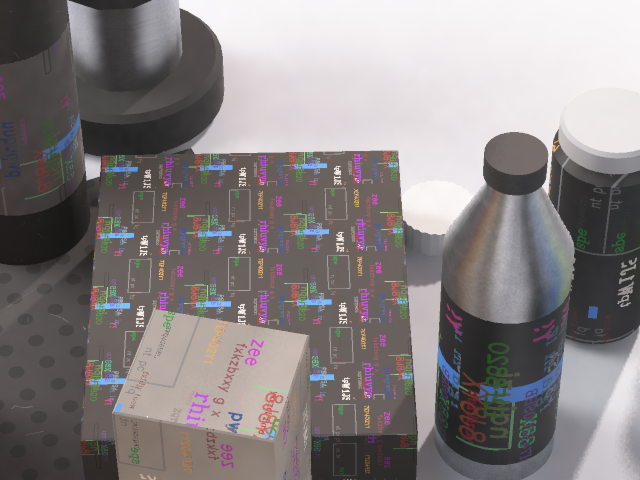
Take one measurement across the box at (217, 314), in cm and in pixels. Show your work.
Physical span ≈ 16.7 cm
Edge pixels: (90, 314), (409, 314)
Span in pixels = 409 − 90 = 319 px
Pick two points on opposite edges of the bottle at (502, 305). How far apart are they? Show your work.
Physical span ≈ 6.2 cm
Edge pixels: (440, 302), (567, 310)
Span in pixels = √((567 − 440)² + (310 − 302)²) = 127 px
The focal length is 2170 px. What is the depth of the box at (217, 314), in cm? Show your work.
Depth = focal length × physical span ÷ span in pixels = 2170 × 16.7 ÷ 319 = 113.6 cm
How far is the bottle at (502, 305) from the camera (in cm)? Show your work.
Depth = focal length × physical span ÷ span in pixels = 2170 × 6.2 ÷ 127 = 105.9 cm
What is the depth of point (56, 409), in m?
1.17
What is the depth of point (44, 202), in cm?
122.1
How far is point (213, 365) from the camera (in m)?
0.94
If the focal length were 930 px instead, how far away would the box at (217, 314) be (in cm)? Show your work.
Depth = focal length × physical span ÷ span in pixels = 930 × 16.7 ÷ 319 = 48.7 cm
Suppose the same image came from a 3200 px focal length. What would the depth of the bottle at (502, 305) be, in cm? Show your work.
Depth = focal length × physical span ÷ span in pixels = 3200 × 6.2 ÷ 127 = 156.2 cm
